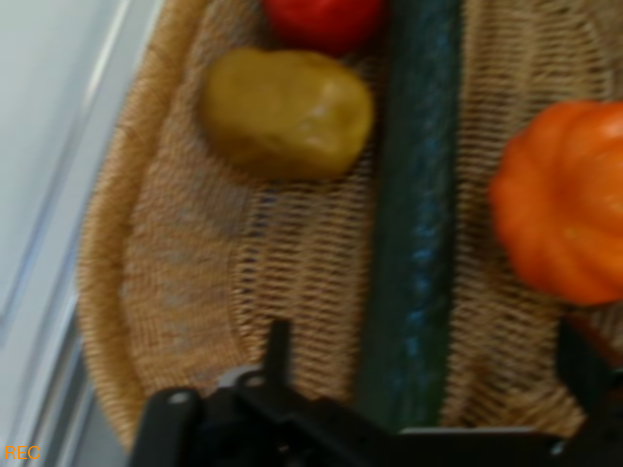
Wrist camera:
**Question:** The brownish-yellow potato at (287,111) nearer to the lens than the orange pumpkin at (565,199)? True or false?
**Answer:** false

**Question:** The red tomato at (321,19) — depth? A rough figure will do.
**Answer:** 0.29 meters from the camera.

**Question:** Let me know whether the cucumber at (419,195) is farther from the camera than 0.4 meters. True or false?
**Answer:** false

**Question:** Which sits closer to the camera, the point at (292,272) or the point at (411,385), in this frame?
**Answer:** It's the point at (411,385).

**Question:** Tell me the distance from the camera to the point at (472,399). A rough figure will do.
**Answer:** About 0.26 meters.

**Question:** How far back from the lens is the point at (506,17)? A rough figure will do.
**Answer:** Close to 0.32 meters.

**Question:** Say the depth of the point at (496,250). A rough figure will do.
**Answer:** The point at (496,250) sits about 0.28 meters away.

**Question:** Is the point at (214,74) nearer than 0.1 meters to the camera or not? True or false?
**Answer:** false

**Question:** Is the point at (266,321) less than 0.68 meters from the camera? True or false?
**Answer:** true

